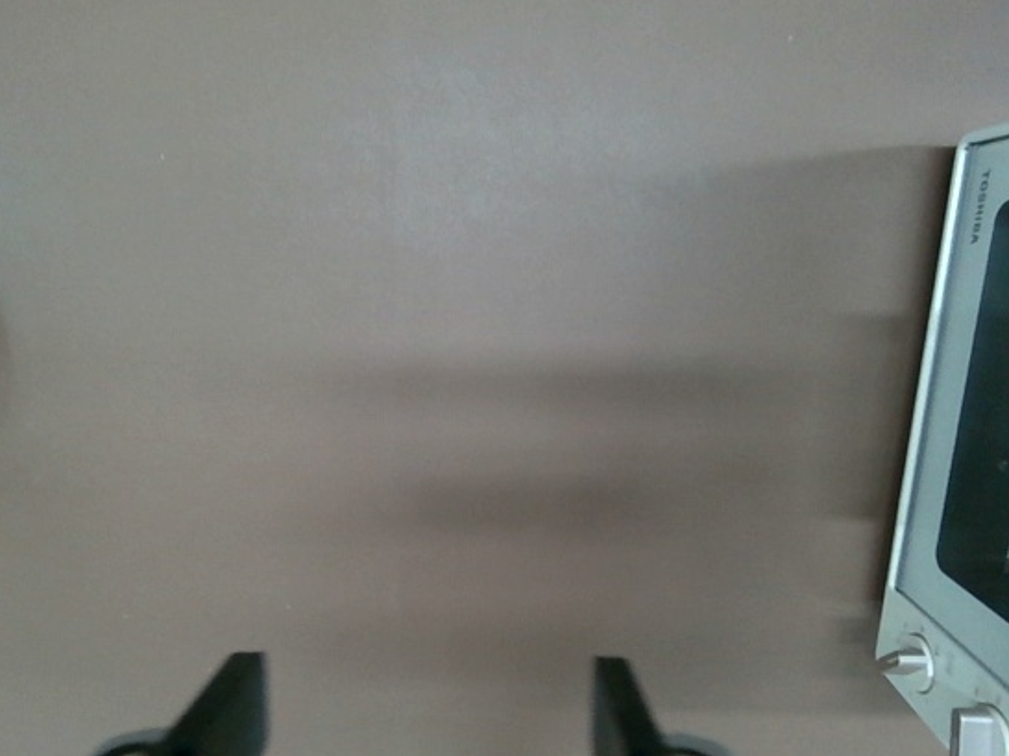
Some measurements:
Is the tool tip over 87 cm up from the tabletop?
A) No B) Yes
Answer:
A) No
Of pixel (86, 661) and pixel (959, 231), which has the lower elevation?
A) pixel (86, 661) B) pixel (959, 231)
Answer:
A) pixel (86, 661)
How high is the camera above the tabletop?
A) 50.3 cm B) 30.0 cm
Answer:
A) 50.3 cm
